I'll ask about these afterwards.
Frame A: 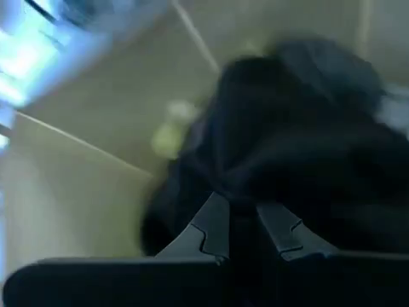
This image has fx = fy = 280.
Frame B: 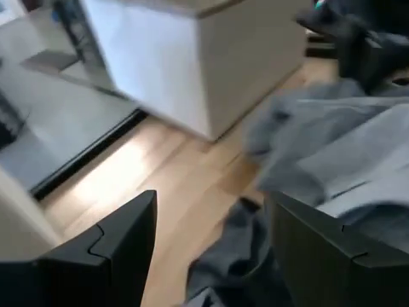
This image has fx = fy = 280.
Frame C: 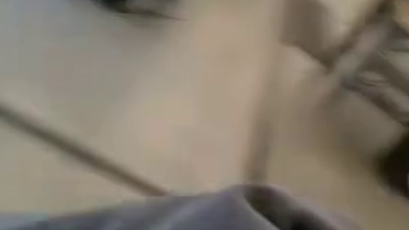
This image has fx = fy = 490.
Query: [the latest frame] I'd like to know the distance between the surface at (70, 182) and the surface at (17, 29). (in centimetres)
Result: 80.3 cm
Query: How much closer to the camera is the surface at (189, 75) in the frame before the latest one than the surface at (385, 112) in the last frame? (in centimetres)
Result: 299.7 cm
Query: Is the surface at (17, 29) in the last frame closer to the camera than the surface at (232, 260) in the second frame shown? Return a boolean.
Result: false
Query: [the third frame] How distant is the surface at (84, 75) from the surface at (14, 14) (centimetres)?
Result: 38.5 cm
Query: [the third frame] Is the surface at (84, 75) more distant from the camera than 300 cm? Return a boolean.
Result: false
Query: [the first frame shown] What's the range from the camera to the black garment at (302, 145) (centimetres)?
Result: 10.8 cm
